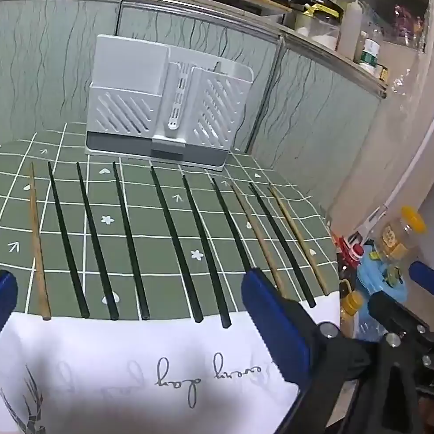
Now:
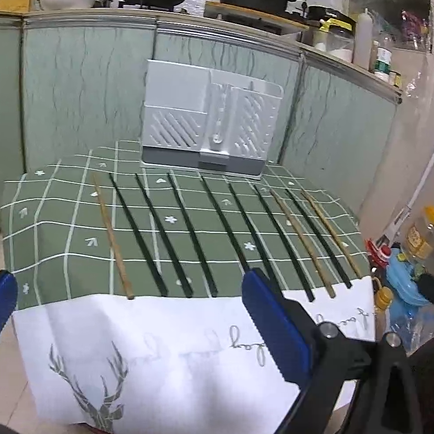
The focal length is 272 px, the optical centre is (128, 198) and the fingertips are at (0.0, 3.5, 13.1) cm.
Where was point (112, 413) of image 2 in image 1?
[38, 431]
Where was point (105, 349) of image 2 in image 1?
[22, 372]
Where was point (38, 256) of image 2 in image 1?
out of view
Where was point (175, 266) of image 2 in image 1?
[103, 280]
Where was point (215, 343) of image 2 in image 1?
[138, 378]
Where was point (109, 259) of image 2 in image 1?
[30, 269]
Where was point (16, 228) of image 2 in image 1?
out of view
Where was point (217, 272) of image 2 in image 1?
[151, 288]
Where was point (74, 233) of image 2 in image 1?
out of view
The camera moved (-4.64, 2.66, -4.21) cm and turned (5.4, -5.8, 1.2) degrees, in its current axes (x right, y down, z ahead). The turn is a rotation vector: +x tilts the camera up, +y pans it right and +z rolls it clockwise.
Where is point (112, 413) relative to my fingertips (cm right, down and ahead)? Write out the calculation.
In image 1: (38, 431)
Lens distortion: too large to triangulate
Depth ≈ 19.5 cm
Right of the camera ≈ -1.5 cm
Down from the camera ≈ 20.1 cm
Offset = (right, down, depth) − fingertips = (-1.5, 20.1, 19.5) − (0.0, 3.5, 13.1) = (-1.5, 16.6, 6.4) cm
Is that point where the fingertips would close? no
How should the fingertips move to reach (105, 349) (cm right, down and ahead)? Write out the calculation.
In image 1: (22, 372)
Lens distortion: too large to triangulate
Depth ≈ 21.2 cm
Right of the camera ≈ -2.0 cm
Down from the camera ≈ 13.2 cm
Offset = (right, down, depth) − fingertips = (-2.0, 13.2, 21.2) − (0.0, 3.5, 13.1) = (-2.0, 9.7, 8.1) cm
Is that point where the fingertips would close? no
